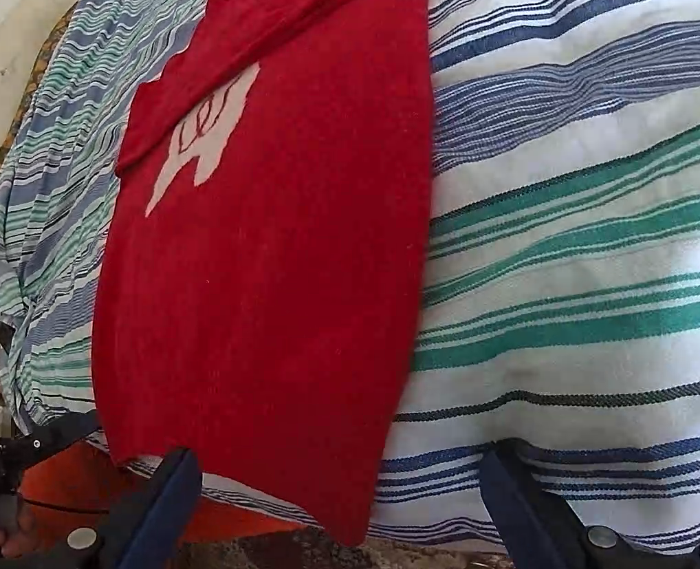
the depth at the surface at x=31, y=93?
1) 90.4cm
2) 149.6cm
1
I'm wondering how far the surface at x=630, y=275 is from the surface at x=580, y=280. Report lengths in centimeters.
1.3cm
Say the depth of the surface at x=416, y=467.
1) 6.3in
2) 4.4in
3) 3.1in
2
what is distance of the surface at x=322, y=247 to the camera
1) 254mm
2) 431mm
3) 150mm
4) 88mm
3
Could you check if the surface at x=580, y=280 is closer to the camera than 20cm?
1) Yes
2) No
1
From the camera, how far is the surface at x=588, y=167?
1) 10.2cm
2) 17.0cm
1
